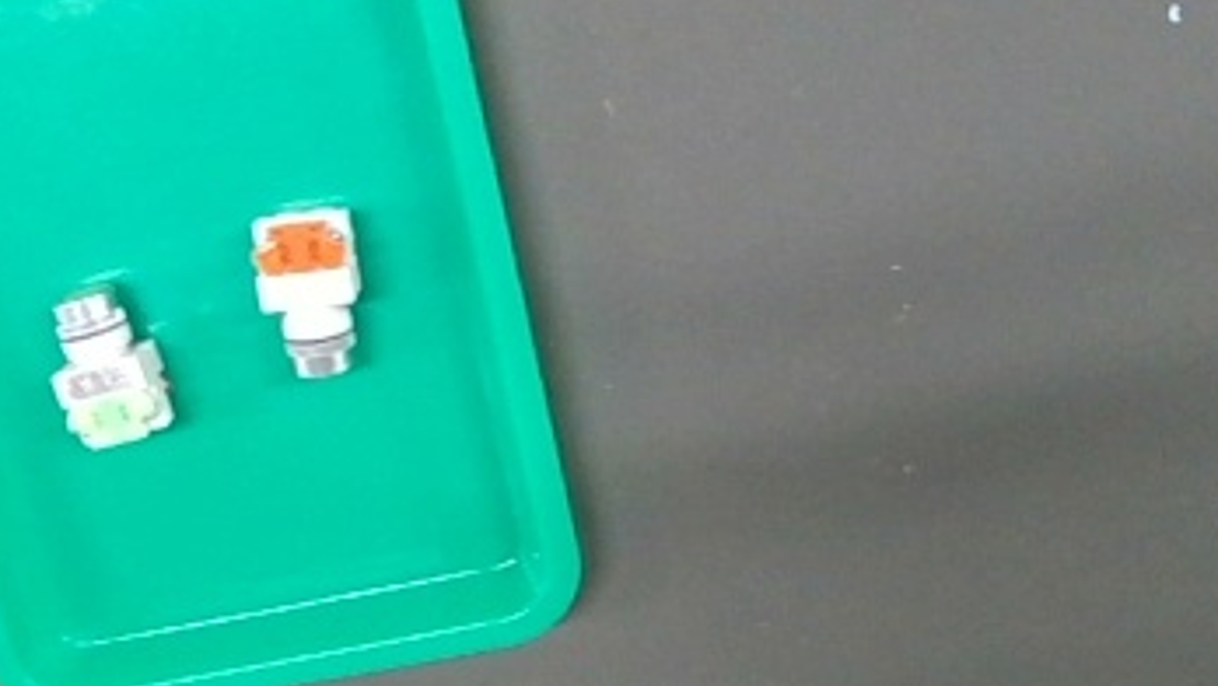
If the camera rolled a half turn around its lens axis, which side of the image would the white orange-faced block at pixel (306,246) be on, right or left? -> right
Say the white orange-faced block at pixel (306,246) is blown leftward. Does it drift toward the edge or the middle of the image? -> the edge
